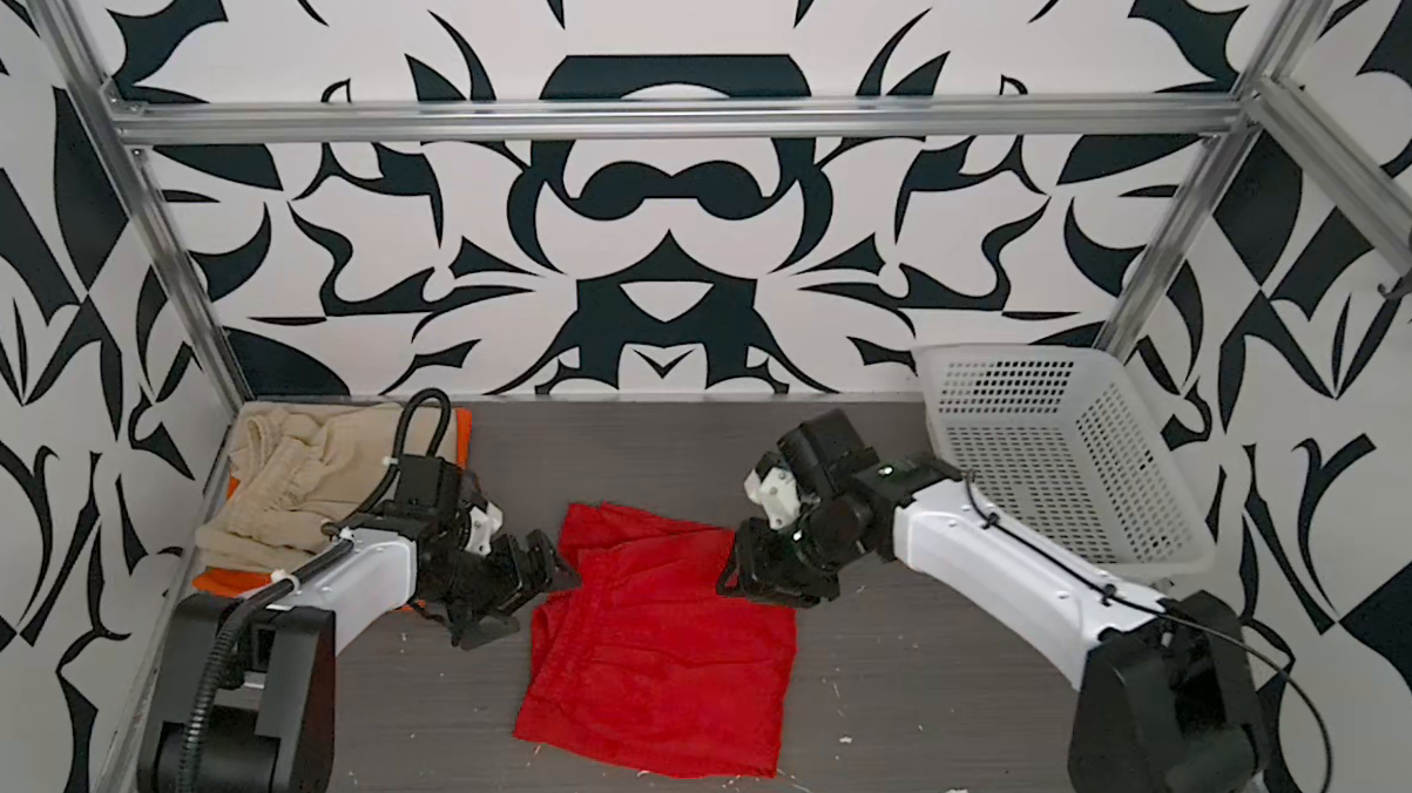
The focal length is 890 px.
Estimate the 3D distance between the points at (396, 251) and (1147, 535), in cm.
97.0
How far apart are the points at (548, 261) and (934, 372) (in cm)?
52.4
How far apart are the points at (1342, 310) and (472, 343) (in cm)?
96.6
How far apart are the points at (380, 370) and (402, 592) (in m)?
0.634
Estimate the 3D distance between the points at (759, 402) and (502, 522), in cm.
49.2
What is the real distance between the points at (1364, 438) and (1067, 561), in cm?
47.9
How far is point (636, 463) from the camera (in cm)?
118.5
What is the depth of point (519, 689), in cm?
95.1
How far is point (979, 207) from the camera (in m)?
1.065
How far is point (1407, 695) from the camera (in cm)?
76.5
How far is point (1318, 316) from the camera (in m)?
0.870
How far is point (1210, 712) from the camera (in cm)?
52.3
